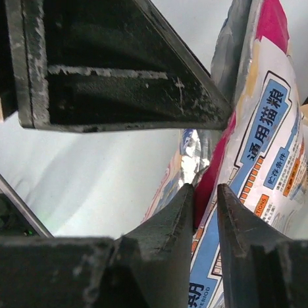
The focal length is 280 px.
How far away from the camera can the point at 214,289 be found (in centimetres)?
15.0

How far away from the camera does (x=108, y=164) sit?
19.66 inches

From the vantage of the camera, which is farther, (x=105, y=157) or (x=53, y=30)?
(x=105, y=157)

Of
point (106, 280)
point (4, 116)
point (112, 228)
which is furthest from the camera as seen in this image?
point (112, 228)

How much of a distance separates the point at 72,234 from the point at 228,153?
43.0cm

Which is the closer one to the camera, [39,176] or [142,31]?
[142,31]

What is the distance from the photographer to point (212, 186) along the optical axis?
0.135 m

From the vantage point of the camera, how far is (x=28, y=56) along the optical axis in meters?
0.109

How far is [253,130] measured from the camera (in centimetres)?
14.0

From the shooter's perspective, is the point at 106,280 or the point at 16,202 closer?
the point at 106,280

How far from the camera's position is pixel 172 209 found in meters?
0.106

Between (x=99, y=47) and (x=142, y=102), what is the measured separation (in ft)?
0.091

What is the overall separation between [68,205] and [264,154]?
430 mm

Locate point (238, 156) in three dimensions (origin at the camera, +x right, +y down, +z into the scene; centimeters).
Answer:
(4.3, 0.2, 14.0)

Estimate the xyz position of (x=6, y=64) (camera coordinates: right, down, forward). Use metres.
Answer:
(-0.052, -0.032, 0.112)

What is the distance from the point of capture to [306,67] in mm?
398

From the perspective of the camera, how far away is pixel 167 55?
0.122 meters

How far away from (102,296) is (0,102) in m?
0.095

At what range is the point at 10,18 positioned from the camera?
10.1 cm

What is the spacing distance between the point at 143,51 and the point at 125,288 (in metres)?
0.102

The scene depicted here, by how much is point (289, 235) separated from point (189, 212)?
0.336 m

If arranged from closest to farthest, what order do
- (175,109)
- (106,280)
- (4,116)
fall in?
(106,280)
(4,116)
(175,109)

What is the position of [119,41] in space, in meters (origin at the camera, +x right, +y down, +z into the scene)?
(-0.013, -0.046, 0.120)
